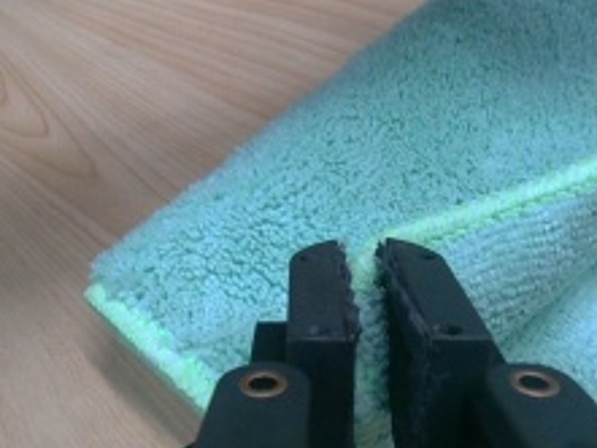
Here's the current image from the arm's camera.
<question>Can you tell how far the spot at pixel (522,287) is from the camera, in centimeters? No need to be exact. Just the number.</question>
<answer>11</answer>
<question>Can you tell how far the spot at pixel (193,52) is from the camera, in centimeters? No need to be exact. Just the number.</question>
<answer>25</answer>
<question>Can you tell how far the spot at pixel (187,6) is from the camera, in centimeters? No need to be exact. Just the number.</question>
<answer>28</answer>
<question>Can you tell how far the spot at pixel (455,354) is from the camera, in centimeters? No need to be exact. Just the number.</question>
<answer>7</answer>
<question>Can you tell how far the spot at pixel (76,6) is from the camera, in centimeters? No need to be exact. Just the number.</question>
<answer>31</answer>
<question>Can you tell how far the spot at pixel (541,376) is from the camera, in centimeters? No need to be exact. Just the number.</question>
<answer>7</answer>
